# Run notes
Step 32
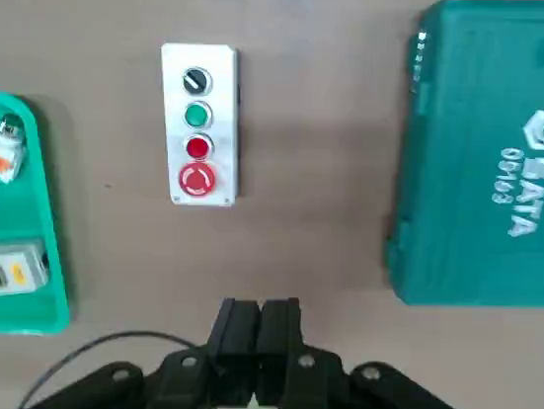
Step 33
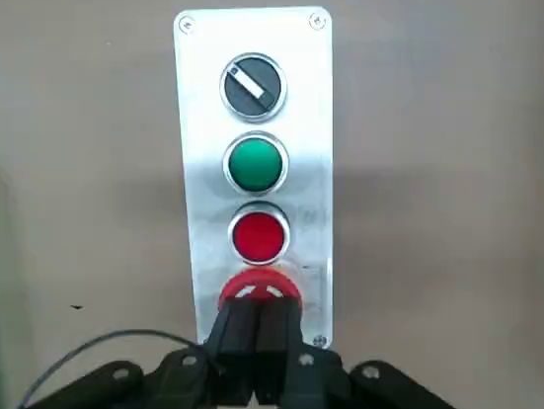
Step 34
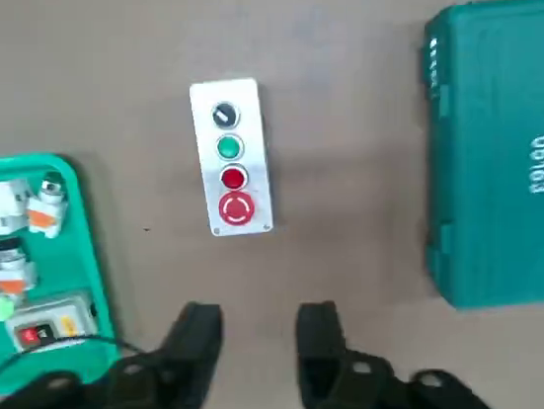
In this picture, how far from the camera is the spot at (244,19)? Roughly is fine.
Estimated at 44 centimeters.

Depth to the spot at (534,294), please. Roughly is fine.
Its depth is about 44 centimeters.

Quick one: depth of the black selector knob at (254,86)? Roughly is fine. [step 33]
I'd estimate 16 centimeters.

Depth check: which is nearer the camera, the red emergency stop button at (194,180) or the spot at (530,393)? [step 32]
The red emergency stop button at (194,180), I think.

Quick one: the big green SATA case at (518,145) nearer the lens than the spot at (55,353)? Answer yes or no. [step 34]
Yes.

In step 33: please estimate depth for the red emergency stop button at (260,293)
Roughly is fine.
It's roughly 17 centimeters from the lens.

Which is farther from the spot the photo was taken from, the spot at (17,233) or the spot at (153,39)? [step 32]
Farther: the spot at (17,233)

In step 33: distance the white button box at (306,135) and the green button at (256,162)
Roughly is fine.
It comes to 3 centimeters.

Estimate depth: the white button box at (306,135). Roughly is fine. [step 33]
It's 18 centimeters away.

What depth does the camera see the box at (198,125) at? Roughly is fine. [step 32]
It's about 40 centimeters away.

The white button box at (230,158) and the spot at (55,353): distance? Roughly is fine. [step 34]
Straight line: 41 centimeters.

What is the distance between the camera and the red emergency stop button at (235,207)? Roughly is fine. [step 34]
Approximately 42 centimeters.

